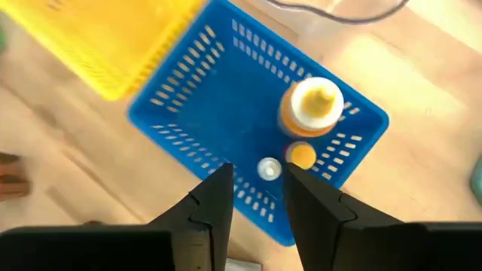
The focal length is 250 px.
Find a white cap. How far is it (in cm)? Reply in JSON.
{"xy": [268, 165], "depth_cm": 18.2}
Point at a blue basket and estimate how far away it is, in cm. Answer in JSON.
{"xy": [203, 111], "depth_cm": 23.0}
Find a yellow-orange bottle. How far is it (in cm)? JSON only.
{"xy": [312, 101], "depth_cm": 11.9}
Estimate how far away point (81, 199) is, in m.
0.24
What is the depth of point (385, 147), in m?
0.21
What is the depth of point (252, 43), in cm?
19.7
